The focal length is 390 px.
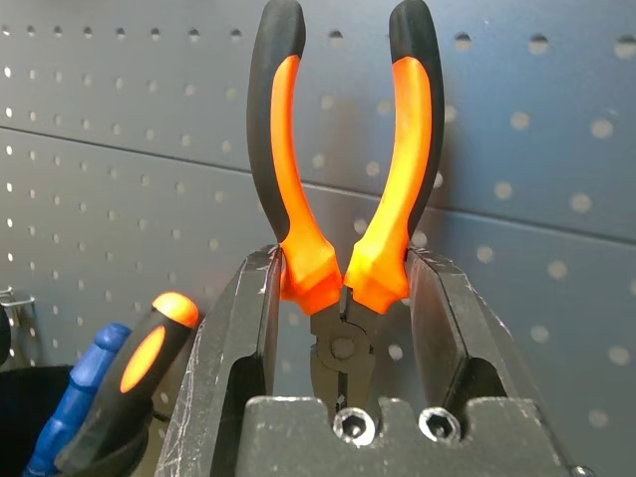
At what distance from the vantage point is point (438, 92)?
0.360ft

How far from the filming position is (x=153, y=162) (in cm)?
21.3

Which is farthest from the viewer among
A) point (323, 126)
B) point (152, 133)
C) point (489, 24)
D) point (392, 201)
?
point (152, 133)

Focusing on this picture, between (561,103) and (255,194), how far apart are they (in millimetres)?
129

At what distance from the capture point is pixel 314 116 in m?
0.17

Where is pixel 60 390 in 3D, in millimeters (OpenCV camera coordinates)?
(-132, 78, 199)

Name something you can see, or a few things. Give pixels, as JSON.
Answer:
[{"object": "orange-and-black-handled needle-nose pliers", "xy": [396, 205]}]

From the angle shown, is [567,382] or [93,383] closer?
[567,382]

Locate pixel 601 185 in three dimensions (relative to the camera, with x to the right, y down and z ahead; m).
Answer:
(0.097, -0.018, 0.136)

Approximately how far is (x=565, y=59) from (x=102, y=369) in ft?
0.77

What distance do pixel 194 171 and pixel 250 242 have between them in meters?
0.05

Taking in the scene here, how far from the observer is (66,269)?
0.836ft

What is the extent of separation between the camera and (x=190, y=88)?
0.650 feet

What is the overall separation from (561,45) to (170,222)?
19.0cm

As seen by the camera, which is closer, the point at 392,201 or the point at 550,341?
the point at 392,201

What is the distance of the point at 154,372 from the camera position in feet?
0.60

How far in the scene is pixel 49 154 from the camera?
24.7cm

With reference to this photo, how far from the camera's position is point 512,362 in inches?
2.91
